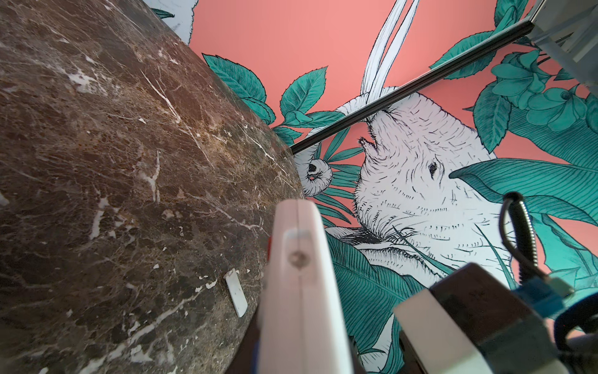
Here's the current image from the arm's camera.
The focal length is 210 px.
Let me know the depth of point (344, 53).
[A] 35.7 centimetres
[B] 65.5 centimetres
[B]
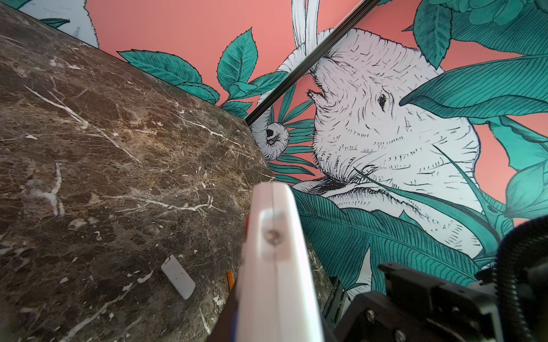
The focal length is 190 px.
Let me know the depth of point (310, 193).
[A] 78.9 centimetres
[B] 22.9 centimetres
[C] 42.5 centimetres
[A]
